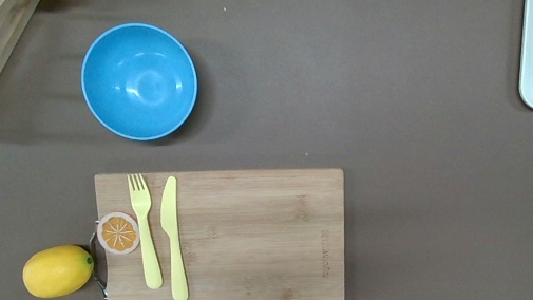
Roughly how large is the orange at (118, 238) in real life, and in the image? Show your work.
Actual size ≈ 5.6 cm
Opposite edges: (118, 212), (118, 254)
Size in the image = 254 − 212 = 42 px
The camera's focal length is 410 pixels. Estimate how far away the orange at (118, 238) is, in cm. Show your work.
Depth = focal length × actual size / size in the image = 410 × 5.6 / 42 = 54.7 cm
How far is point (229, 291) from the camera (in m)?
0.57
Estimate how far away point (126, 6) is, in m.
0.52
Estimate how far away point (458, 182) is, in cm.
57.4
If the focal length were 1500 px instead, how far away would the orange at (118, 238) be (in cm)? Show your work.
Depth = focal length × actual size / size in the image = 1500 × 5.6 / 42 = 200.0 cm
